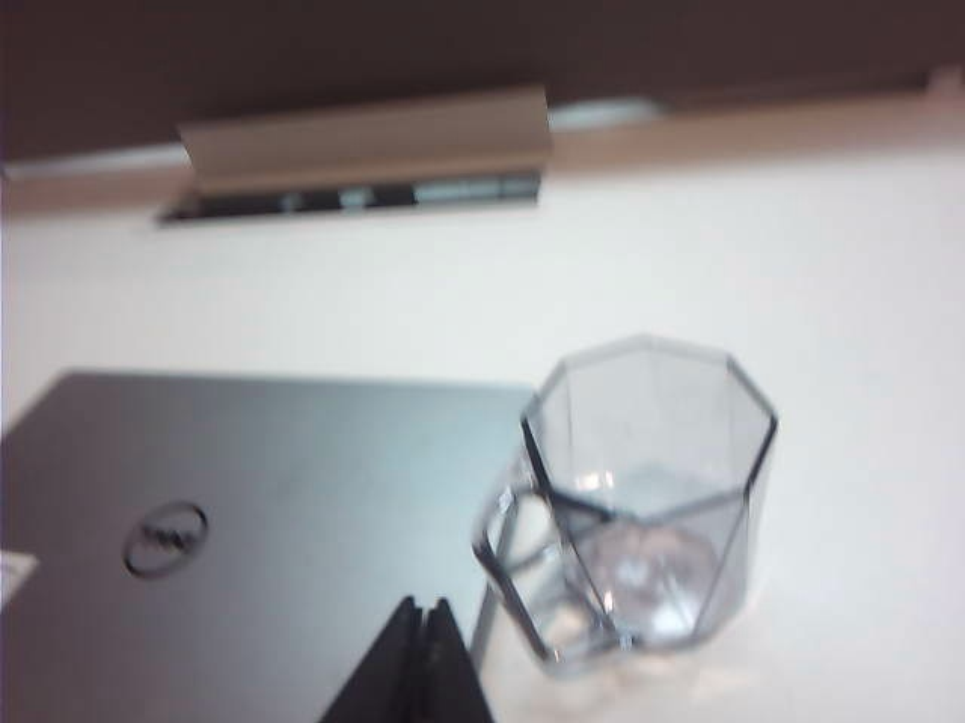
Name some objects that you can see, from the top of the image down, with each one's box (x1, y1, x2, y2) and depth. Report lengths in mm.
1. clear glass mug: [473, 337, 778, 669], 268 mm
2. gray Dell laptop: [0, 374, 531, 723], 319 mm

